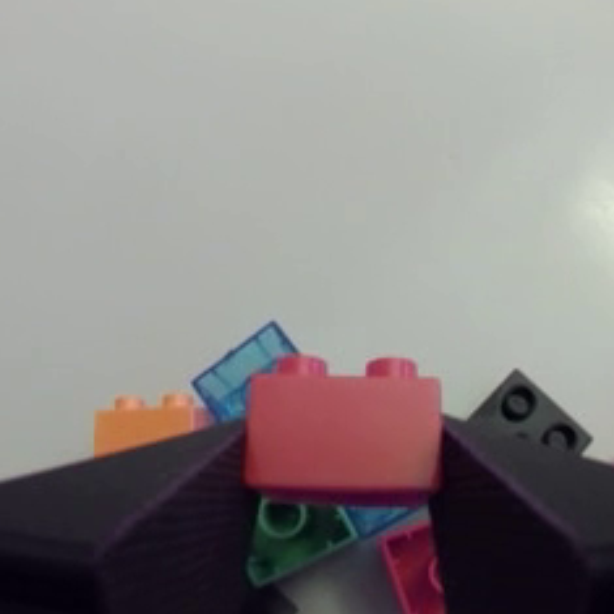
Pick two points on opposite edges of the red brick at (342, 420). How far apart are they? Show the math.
True size ≈ 2.1 cm
Edges: (340, 502), (344, 374)
Size in pixels = √((344 - 340)² + (502 - 374)²) = 128 px
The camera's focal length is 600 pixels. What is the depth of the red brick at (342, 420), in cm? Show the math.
Depth = focal length × true size / size in pixels = 600 × 2.1 / 128 = 9.8 cm
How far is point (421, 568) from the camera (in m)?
0.147
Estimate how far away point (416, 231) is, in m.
0.209
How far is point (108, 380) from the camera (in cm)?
19.7
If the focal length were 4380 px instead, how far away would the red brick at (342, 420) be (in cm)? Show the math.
Depth = focal length × true size / size in pixels = 4380 × 2.1 / 128 = 71.9 cm
